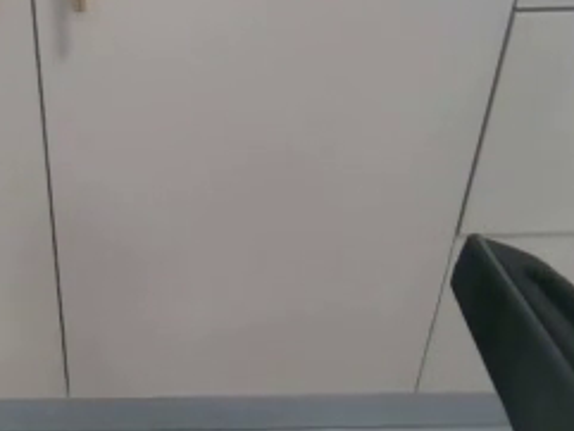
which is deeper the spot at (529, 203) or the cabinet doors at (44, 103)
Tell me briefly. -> Probably the spot at (529, 203).
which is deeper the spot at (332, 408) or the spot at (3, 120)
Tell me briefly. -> Probably the spot at (332, 408).
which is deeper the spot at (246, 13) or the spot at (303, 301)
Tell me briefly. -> Probably the spot at (303, 301).
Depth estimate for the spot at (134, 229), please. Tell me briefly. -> About 805 millimeters from the camera.
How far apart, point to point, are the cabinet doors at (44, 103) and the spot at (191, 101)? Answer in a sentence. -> It's about 140 millimeters.
